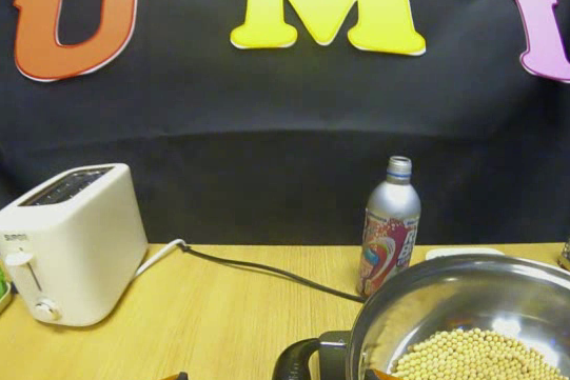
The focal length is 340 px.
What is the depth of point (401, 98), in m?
0.498
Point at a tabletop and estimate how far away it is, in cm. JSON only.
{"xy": [201, 328], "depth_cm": 34.3}
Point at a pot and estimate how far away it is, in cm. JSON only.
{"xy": [507, 350], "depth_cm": 22.8}
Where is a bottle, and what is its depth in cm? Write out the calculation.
Location: (389, 228)
Edges: (363, 223), (418, 230)
Size in the image = √((418 - 363)² + (230 - 223)²) = 55 px
Physical size ≈ 5.8 cm
Depth = focal length × physical size / size in the image = 340 × 5.8 / 55 = 35.9 cm
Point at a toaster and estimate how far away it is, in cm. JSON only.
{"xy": [70, 244], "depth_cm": 28.6}
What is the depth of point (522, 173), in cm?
53.1
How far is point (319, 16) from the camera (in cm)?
44.0
